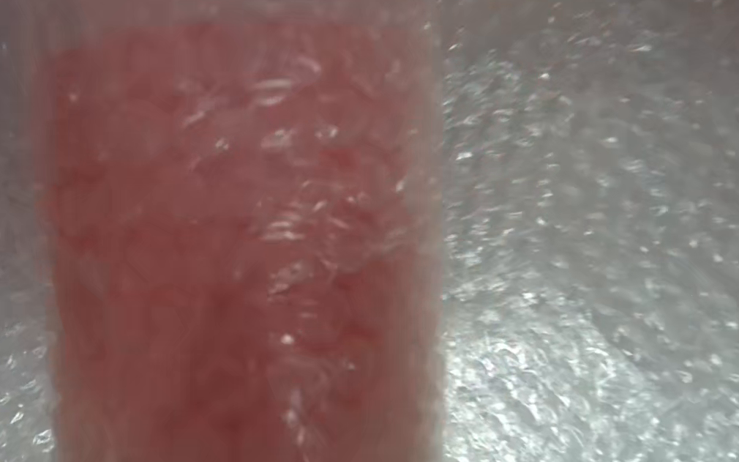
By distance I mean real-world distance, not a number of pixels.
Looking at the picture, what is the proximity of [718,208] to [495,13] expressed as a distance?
8.6cm

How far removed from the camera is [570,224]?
0.165 m

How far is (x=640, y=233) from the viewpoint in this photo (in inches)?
6.62

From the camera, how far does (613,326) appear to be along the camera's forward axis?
0.170 metres

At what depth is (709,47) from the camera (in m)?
0.172

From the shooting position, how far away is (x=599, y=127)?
165 millimetres

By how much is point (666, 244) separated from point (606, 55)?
56 mm

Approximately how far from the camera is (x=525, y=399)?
0.563ft

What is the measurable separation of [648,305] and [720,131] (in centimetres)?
5.2

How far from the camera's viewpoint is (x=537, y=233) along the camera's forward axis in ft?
0.540

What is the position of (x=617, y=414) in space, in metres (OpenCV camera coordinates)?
(0.075, 0.055, 0.174)

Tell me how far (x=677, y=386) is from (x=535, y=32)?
0.110 metres

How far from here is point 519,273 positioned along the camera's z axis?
0.544 ft

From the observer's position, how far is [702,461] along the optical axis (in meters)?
0.179

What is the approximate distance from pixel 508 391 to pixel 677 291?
56 mm

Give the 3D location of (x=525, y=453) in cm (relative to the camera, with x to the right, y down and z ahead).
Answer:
(4.9, 6.8, 17.4)

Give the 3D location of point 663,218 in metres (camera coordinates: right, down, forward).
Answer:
(0.084, -0.003, 0.170)
